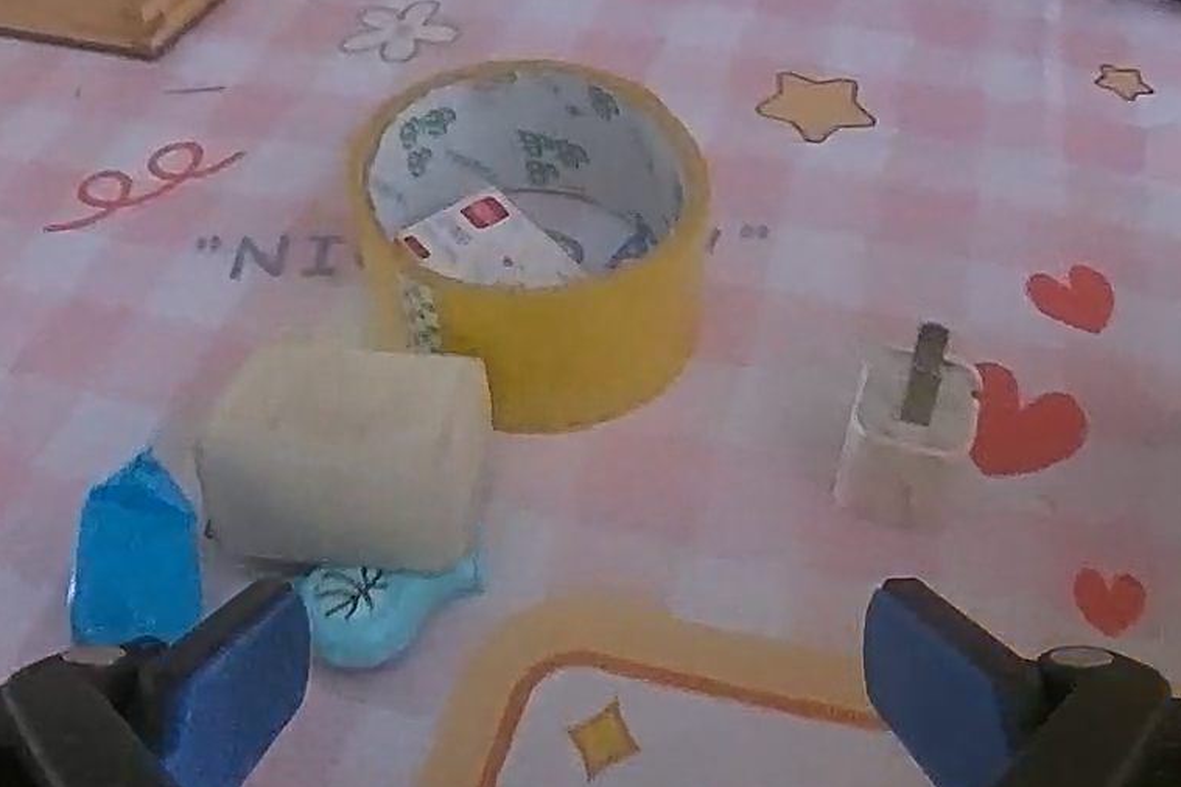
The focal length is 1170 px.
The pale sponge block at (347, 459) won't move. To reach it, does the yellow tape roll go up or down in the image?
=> Down
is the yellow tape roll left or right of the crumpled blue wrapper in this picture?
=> Right
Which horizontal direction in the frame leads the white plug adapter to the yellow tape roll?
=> Left
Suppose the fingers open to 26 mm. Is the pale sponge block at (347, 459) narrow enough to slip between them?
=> No
